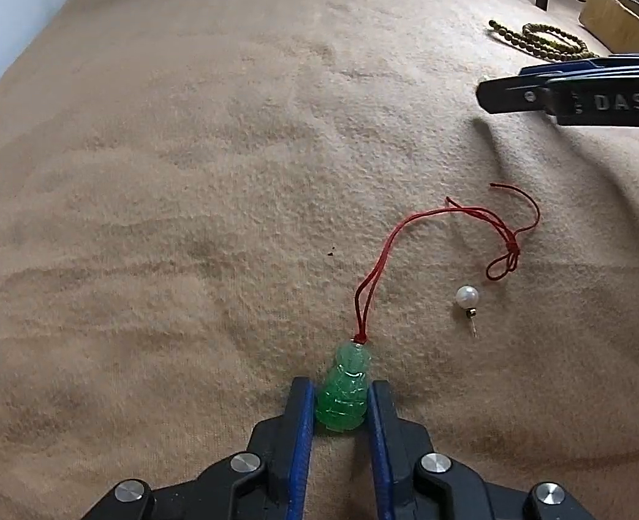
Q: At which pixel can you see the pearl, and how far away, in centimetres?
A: 466,294, 12.9cm
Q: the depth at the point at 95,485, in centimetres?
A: 9.6
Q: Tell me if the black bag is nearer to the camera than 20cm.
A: Can't see any black bag
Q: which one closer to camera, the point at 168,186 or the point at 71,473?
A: point at 71,473
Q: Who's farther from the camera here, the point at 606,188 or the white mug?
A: Not in view
